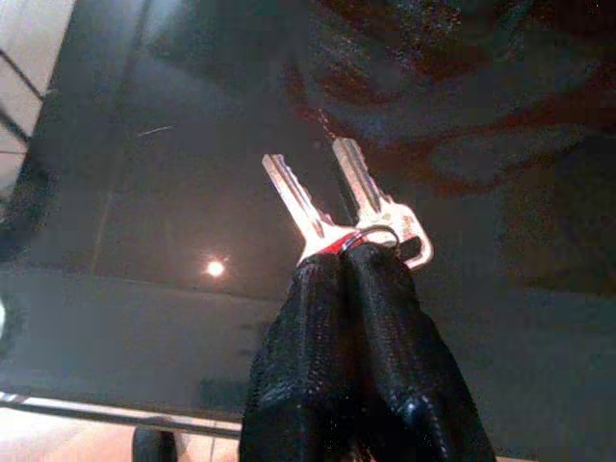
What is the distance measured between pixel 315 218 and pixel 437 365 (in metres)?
0.077

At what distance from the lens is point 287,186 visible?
144mm

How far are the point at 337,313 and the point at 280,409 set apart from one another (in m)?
0.020

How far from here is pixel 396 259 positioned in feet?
0.218

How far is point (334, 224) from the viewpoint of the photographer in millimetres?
132

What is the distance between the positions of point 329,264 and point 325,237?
60 mm

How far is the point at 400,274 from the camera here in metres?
0.066

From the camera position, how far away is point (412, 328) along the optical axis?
6.7cm

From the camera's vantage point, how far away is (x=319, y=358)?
6.3 centimetres

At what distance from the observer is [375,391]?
0.062m

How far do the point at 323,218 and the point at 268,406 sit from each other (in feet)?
0.260

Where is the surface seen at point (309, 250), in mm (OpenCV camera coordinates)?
(0, 8, 131)

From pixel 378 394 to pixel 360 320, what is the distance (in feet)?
0.048

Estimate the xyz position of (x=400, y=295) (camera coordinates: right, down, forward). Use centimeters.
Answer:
(1.7, 1.3, 7.3)

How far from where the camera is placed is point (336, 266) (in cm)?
6.9

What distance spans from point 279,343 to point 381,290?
23mm

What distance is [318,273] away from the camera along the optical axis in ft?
0.220

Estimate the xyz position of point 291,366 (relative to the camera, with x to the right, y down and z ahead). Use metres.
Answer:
(-0.003, 0.021, 0.059)
